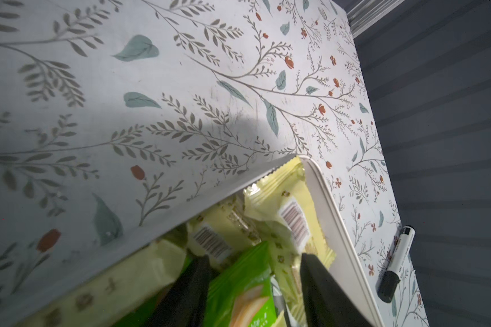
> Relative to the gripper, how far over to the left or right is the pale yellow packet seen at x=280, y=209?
1.5 cm to the right.
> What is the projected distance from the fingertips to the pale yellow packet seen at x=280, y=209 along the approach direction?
1.9 cm.
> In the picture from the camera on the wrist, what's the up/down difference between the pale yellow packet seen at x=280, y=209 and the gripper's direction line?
1.6 cm up.
